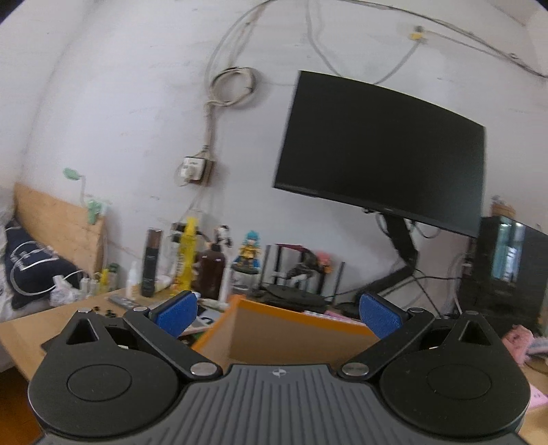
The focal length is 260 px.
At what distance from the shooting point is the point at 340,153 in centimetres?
59.6

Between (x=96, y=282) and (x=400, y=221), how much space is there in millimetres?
1118

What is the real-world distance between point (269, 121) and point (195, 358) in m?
0.923

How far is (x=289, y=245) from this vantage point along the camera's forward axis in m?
0.802

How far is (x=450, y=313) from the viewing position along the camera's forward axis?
2.491ft

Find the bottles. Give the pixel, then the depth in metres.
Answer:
(187, 260), 0.538 metres

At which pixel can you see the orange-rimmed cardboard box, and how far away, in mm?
[291, 329], 368 mm

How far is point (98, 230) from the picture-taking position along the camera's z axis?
0.936 meters

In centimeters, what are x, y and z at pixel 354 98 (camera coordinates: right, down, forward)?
(18.9, -35.2, 58.3)

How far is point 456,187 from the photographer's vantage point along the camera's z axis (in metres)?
0.559

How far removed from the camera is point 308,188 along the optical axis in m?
0.608

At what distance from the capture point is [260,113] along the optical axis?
87.7 centimetres

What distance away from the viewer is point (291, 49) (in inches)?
33.62

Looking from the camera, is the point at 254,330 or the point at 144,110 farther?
the point at 144,110

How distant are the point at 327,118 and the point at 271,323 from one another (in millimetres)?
500

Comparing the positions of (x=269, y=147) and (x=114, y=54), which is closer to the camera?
(x=269, y=147)

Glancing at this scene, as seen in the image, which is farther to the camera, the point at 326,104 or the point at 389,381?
the point at 326,104

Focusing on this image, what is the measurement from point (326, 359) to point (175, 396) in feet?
1.197

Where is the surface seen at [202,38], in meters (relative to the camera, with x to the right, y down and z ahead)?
(-0.373, -0.925, 0.908)
